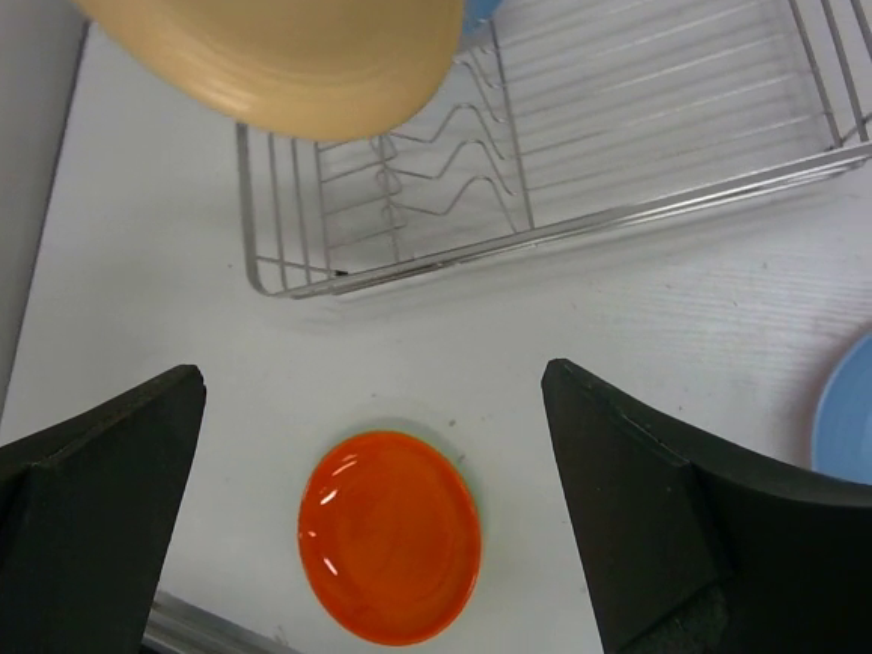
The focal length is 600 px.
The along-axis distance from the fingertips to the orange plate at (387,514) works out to 3.3 inches.
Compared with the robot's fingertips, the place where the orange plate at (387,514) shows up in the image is lower.
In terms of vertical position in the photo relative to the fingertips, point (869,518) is further down.
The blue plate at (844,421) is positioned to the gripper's right.
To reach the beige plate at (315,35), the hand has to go left.
